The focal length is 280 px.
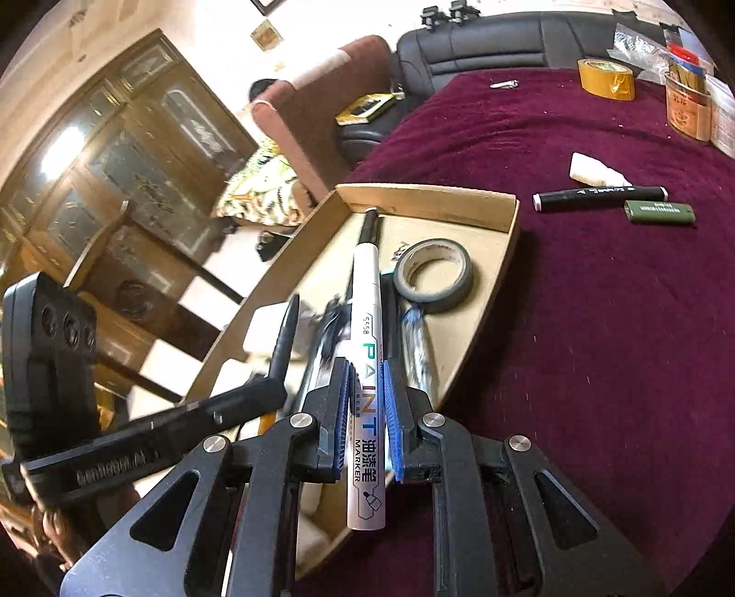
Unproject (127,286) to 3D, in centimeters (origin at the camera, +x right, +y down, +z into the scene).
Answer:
(-57.3, -3.1, 50.8)

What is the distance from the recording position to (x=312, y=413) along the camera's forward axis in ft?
0.275

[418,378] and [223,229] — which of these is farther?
[223,229]

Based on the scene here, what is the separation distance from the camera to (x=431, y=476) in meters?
0.063

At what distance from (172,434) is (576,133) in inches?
17.12

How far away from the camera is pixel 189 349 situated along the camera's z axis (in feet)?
2.033

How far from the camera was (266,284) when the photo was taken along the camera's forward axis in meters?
0.269

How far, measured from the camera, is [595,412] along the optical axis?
0.359ft

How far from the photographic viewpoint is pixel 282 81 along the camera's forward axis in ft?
3.077

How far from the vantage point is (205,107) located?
2.129 meters

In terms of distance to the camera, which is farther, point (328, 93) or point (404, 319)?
point (328, 93)

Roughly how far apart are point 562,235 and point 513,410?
0.456 feet

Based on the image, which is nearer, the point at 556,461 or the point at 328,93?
the point at 556,461

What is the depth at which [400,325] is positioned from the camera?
0.192 metres

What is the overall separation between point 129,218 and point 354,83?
124.0 centimetres

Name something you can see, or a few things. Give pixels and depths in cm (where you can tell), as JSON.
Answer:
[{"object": "green stick", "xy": [659, 214]}, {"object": "black marker", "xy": [597, 196]}, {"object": "grey tape roll", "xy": [433, 276], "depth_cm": 21.2}, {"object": "white paint marker", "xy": [364, 294], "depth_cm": 13.9}, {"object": "small white bottle", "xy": [592, 171]}]

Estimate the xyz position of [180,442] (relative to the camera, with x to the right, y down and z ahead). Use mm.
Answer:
(-68, 53, 79)

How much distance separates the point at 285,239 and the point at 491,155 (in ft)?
5.546
